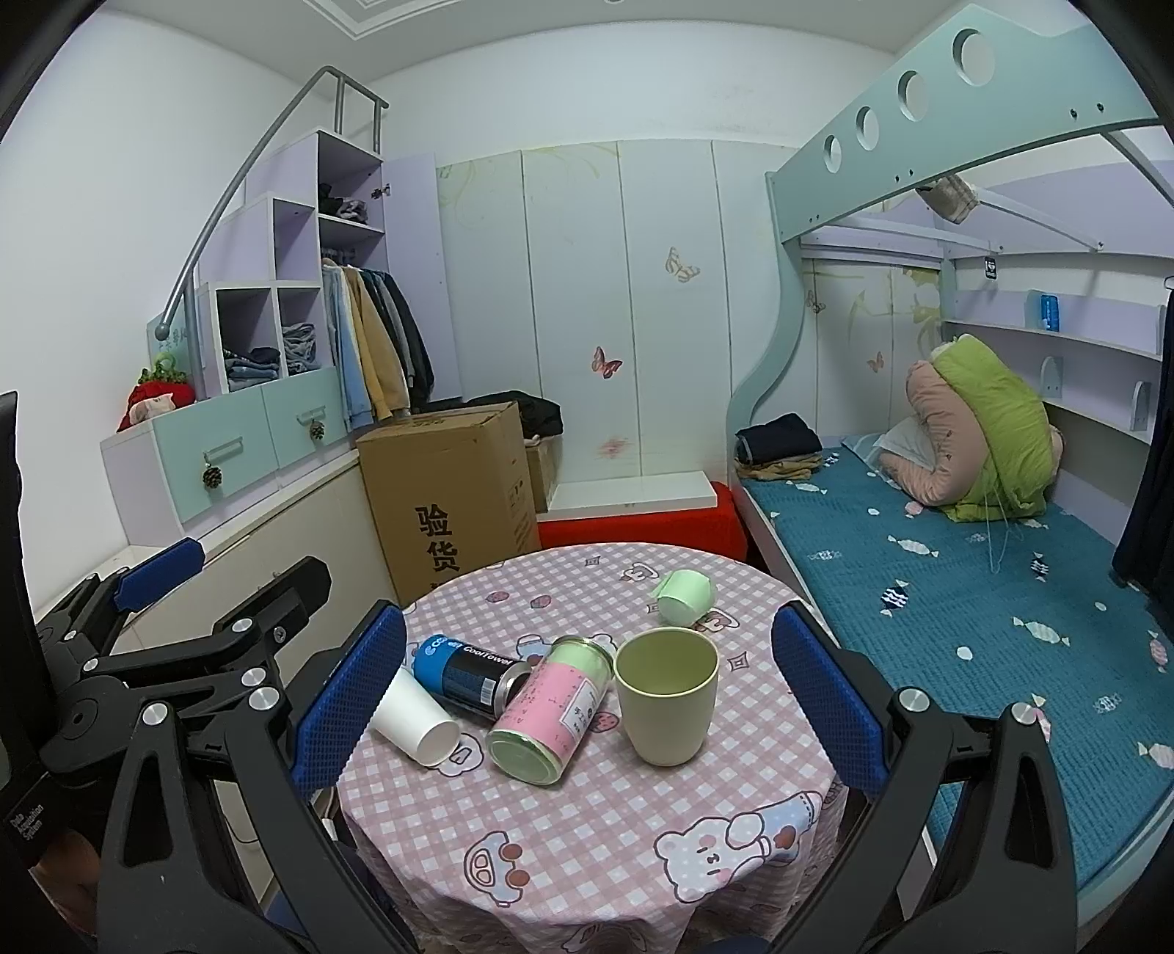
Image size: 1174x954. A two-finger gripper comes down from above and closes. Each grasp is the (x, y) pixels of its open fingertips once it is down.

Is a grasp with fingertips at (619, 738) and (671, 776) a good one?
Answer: No

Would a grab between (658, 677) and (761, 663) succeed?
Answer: No

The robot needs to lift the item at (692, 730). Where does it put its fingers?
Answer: [[610, 715], [726, 707]]

